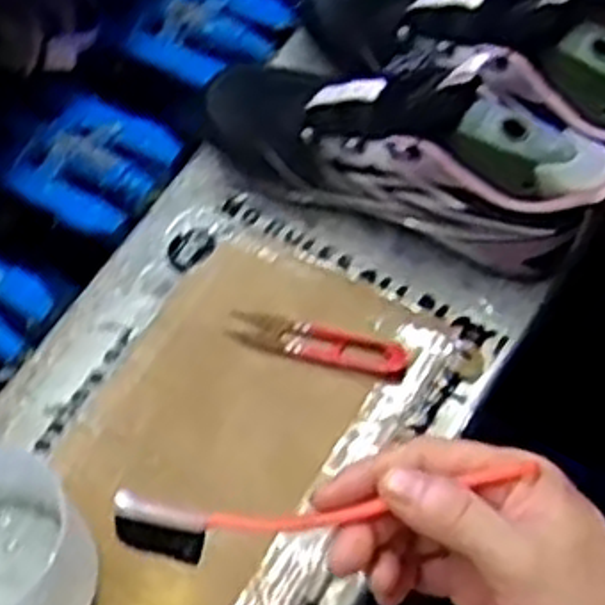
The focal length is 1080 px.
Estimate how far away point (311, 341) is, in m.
0.599
